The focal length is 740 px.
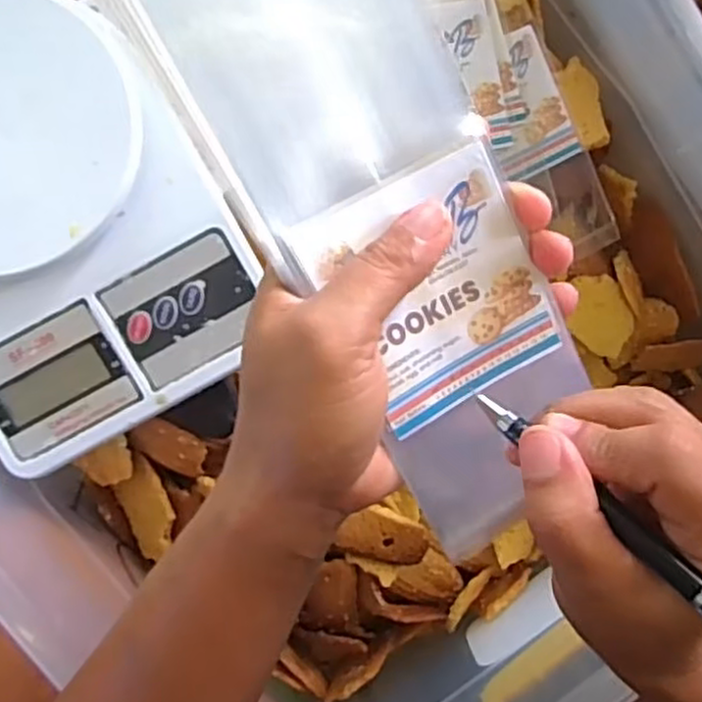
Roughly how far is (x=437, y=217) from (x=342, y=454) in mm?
79

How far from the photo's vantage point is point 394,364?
0.247 metres

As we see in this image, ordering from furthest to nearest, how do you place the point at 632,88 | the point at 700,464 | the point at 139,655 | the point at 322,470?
the point at 632,88, the point at 139,655, the point at 322,470, the point at 700,464

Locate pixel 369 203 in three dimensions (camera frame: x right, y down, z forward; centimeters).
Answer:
(0.7, -4.7, 23.6)

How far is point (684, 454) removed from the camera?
194mm

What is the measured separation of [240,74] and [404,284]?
77mm

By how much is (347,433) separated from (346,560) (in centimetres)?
23.5

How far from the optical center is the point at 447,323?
0.820 feet

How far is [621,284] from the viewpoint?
1.460 feet

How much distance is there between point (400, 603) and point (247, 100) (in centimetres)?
34.4

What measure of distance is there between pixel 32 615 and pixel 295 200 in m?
0.235

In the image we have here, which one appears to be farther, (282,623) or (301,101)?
(282,623)

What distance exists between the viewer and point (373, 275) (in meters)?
0.222

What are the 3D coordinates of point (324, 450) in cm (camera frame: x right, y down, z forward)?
(-0.7, 3.0, 22.2)

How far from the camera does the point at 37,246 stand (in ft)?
1.193

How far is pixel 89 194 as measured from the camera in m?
0.366

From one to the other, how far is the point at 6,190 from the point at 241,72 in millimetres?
195

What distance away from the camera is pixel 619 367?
1.571 ft

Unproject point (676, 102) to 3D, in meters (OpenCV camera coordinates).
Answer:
(0.176, -0.133, 0.379)

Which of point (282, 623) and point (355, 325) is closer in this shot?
point (355, 325)

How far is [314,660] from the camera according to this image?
1.680 ft

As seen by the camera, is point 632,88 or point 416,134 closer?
point 416,134

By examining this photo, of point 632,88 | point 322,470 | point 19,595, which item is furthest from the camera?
point 632,88
